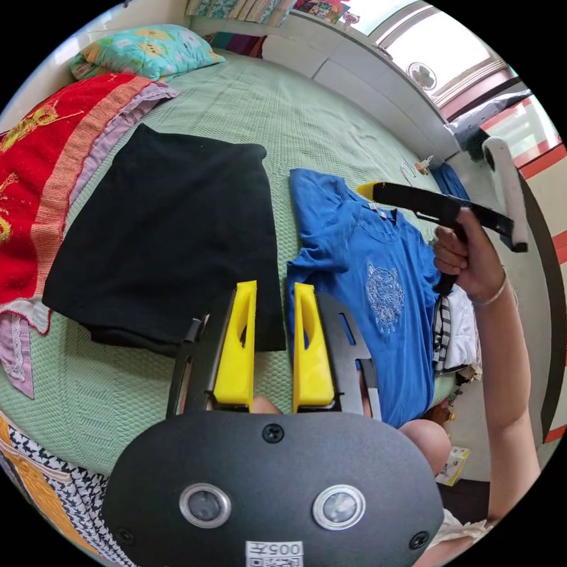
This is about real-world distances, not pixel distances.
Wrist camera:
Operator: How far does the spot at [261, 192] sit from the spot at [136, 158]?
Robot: That's roughly 21.6cm.
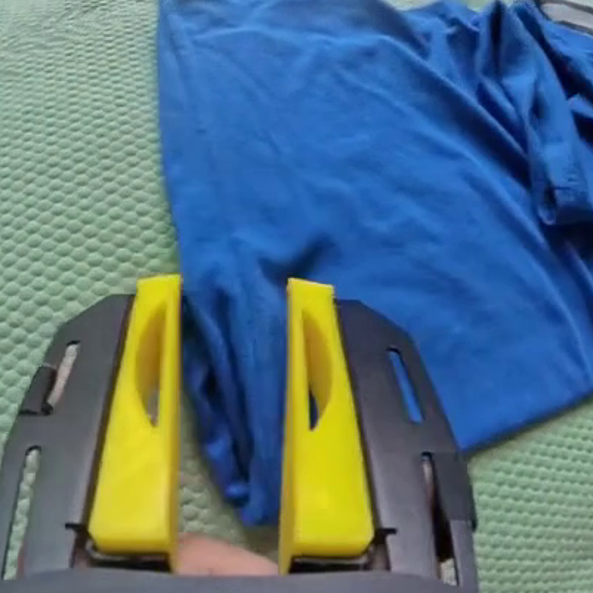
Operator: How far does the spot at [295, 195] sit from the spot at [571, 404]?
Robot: That's roughly 21.9cm.
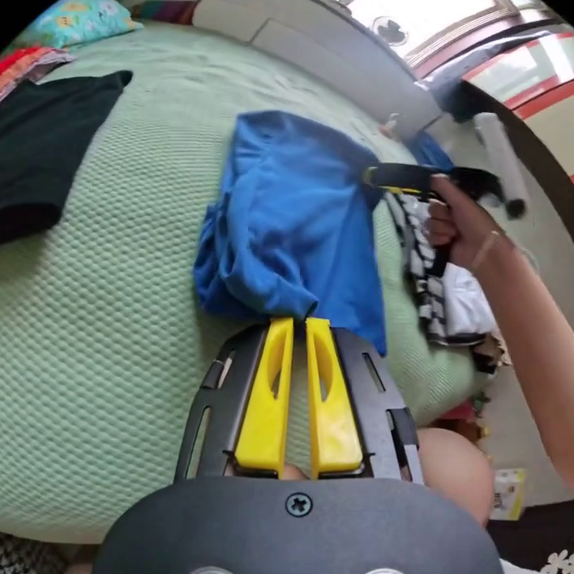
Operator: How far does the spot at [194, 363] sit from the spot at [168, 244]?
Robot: That's roughly 11.6cm.
